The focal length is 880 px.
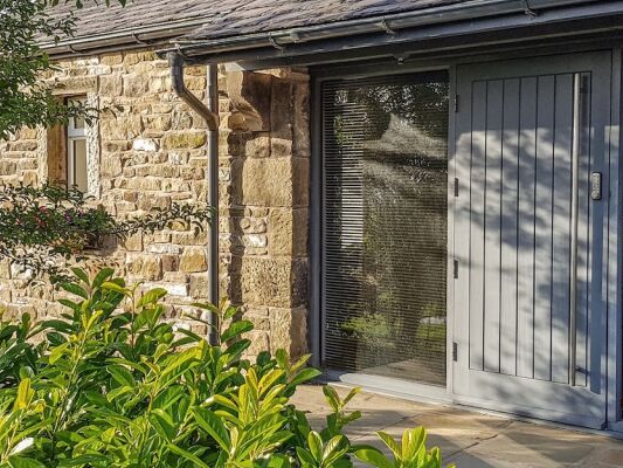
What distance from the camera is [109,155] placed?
27.5ft

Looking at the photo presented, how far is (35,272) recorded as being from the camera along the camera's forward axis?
409 cm

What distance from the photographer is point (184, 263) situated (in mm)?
7762

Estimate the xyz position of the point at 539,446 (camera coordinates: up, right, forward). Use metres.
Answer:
(-1.30, 1.40, 5.44)

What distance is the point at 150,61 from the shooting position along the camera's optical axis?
8.06 meters

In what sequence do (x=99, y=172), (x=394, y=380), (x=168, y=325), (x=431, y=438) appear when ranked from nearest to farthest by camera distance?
(x=168, y=325)
(x=431, y=438)
(x=394, y=380)
(x=99, y=172)

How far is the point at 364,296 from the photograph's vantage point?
7.07m

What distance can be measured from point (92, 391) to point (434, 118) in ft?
15.2

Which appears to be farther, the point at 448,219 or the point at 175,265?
the point at 175,265

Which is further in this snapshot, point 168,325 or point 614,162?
point 614,162

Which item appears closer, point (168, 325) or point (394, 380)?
point (168, 325)

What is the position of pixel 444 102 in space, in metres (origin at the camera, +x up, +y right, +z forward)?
(0.97, 0.98, 6.51)

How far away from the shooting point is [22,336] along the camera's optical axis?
288 cm

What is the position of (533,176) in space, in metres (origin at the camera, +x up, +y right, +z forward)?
(0.39, 1.50, 5.99)

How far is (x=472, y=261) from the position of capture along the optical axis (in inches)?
249

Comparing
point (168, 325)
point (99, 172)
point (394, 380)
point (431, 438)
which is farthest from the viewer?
point (99, 172)

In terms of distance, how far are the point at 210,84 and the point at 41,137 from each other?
2464mm

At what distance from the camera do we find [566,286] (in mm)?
5851

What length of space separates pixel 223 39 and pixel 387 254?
2.06m

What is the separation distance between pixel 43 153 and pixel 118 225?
4883 mm

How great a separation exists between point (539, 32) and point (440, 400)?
2.73 meters

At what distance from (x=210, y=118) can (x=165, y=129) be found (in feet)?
2.55

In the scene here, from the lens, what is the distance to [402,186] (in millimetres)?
6783
